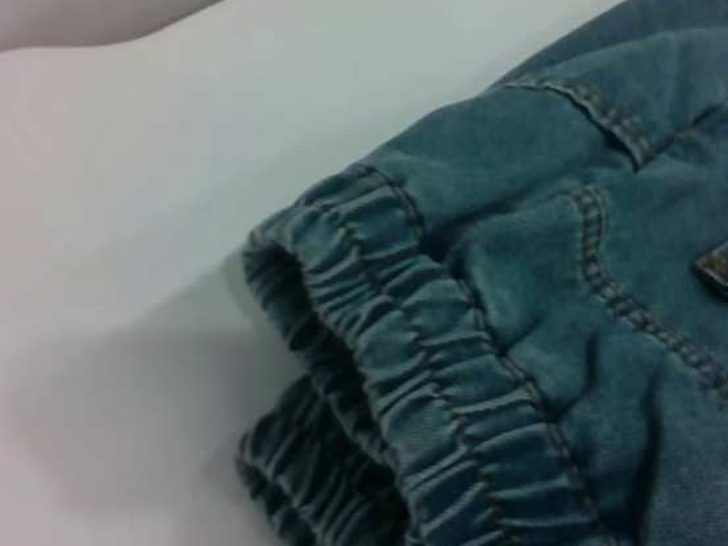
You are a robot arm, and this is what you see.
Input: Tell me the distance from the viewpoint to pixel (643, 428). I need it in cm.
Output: ~20.5 cm
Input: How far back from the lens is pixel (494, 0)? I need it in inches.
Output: ~12.9 in
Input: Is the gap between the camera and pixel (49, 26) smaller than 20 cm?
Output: no
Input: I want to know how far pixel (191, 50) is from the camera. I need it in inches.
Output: ~11.9 in
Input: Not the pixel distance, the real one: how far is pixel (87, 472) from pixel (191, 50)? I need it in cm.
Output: ~15.7 cm
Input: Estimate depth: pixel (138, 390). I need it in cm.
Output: ~24.4 cm
